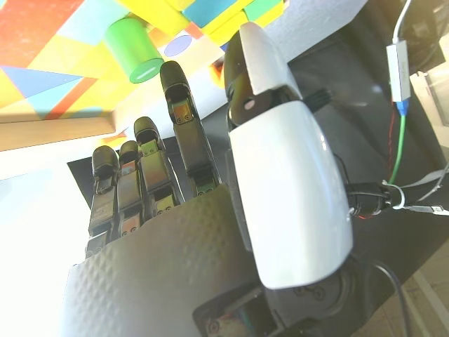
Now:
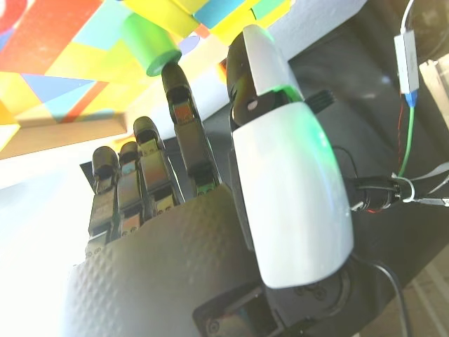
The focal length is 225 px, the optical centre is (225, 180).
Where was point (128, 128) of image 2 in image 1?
[117, 127]
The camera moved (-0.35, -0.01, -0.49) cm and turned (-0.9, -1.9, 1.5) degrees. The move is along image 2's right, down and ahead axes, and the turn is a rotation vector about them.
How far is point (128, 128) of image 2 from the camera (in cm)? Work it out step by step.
Match in image 1: (117, 127)
Lens distortion: small
Corrected for the turn = (117, 127) rotated by (0.9, 1.9, -1.5) degrees = (124, 127)
Shift in x = 124 − 128 = -4 px, too small to triangulate
Depth by eye ≈ 27.5 cm
